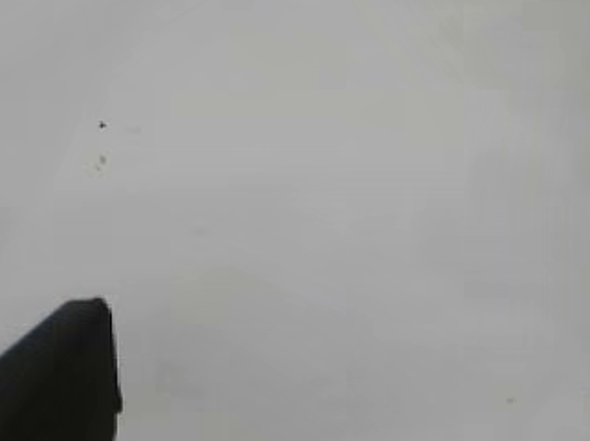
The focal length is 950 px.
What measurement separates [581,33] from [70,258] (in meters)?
0.253

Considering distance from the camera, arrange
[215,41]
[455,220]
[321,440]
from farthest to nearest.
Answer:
[215,41] → [455,220] → [321,440]

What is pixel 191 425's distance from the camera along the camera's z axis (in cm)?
35.4

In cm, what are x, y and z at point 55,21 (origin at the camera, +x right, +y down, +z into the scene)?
(-11.5, -9.6, 46.0)

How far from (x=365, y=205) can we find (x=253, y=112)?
70 millimetres

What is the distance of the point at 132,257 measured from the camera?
391mm

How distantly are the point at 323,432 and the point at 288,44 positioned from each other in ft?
0.611

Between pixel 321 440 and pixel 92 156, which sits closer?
pixel 321 440

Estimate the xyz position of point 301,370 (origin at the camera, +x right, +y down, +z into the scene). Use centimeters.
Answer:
(0.3, 5.6, 36.2)

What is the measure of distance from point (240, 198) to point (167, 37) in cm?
9.9

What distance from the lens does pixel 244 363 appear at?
14.35 inches

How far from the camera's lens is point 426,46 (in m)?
0.439

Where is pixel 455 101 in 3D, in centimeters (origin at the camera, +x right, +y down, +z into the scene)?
(7.2, -5.4, 42.1)

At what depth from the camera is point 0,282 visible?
0.389m

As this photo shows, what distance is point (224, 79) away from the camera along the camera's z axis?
1.430ft

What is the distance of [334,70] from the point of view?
0.435 metres

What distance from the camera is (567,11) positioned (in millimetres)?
444

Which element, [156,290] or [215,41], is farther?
[215,41]

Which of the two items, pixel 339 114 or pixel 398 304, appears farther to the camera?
pixel 339 114

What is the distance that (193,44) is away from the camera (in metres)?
0.447

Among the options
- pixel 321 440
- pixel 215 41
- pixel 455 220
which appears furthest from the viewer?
pixel 215 41

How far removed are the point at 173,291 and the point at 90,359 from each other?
0.268 m

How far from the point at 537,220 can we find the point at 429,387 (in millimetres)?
86
